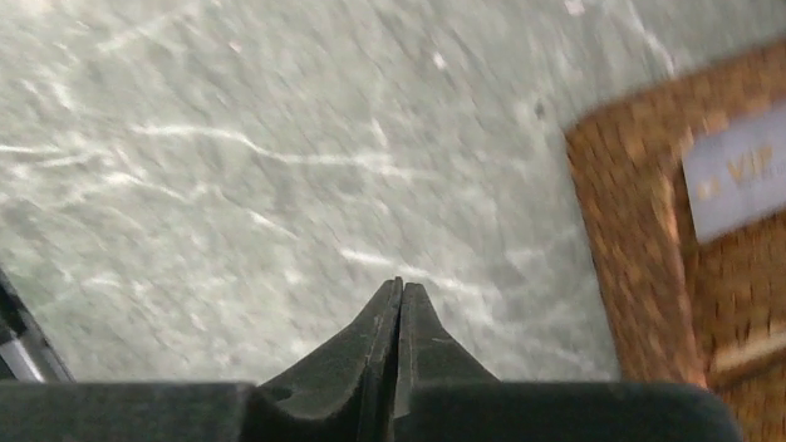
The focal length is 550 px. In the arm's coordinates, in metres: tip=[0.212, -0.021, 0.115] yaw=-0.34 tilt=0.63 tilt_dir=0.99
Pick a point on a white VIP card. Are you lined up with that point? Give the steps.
White VIP card: at (766, 163)
Spot straight below the gripper: (369, 209)
Error right in the image ≈ 0.207 m
Error up in the image ≈ 0.018 m
Image right, in the arm's axes = (cos(yaw), sin(yaw)) = (cos(-0.34), sin(-0.34)) = (0.943, -0.333)
Image up, in the arm's axes = (-sin(yaw), cos(yaw)) = (0.333, 0.943)
Move = error right * image right + error up * image up = 0.207 * (0.943, -0.333) + 0.018 * (0.333, 0.943) = (0.201, -0.052) m
Target = tip + move = (0.212, -0.021) + (0.201, -0.052) = (0.413, -0.073) m
Length of the move = sqrt(0.201^2 + (-0.052)^2) = 0.208 m
Lined up (within 0.02 m)? 0.208 >= 0.02, so no
